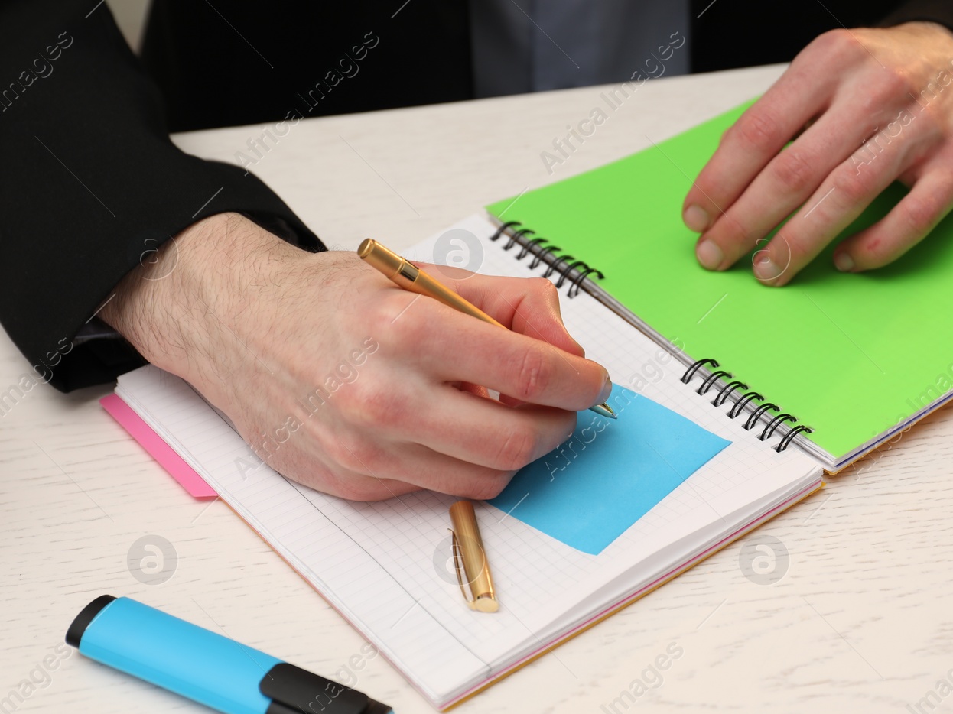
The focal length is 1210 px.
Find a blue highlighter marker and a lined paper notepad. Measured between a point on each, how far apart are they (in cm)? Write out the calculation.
Blue highlighter marker: pixel (232, 678), depth ≈ 31.5 cm
Lined paper notepad: pixel (523, 558), depth ≈ 35.2 cm
Difference in the image plane ≈ 7.7 cm
Depth difference = 35.2 − 31.5 = 3.7 cm
Total distance = √(difference in the image plane² + depth difference²) = √(7.7² + 3.7²) = 8.5 cm
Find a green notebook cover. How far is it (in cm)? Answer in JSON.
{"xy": [825, 311], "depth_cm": 44.5}
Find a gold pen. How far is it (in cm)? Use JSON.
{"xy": [431, 287], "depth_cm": 35.9}
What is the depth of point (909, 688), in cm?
32.6
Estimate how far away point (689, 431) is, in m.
0.391
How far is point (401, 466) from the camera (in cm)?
36.0
